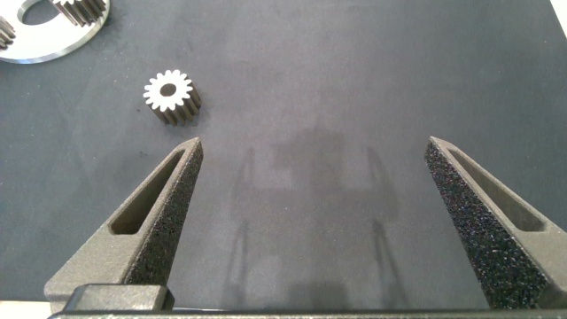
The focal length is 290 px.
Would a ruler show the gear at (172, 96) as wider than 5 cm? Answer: Nope.
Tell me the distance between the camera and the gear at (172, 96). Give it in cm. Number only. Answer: 23.8
